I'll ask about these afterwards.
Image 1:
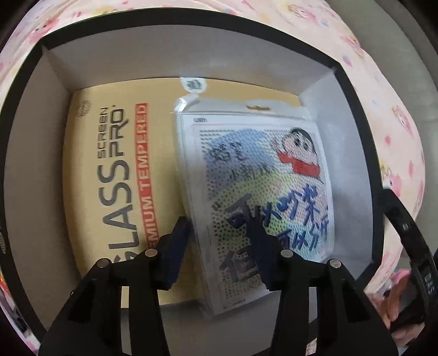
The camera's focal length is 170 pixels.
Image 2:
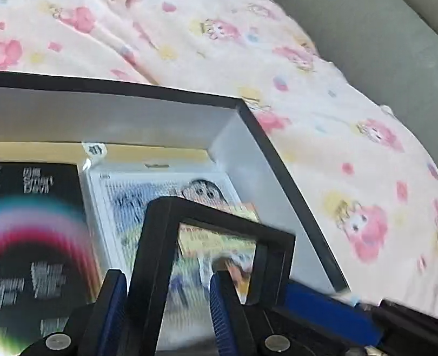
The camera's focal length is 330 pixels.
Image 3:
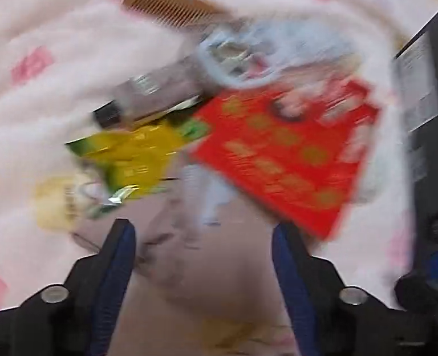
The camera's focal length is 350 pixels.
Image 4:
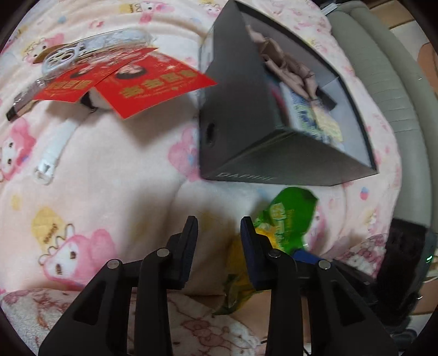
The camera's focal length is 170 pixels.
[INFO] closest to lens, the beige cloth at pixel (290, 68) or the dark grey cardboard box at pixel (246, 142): The dark grey cardboard box
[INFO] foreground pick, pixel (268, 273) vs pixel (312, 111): Pixel (268, 273)
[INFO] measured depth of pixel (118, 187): 12.7 cm
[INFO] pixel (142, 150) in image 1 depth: 11.6 cm
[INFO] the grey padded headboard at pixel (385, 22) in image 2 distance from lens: 73.4 cm
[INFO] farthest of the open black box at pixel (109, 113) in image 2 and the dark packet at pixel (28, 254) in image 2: The open black box
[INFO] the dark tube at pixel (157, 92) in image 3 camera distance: 21.3 cm
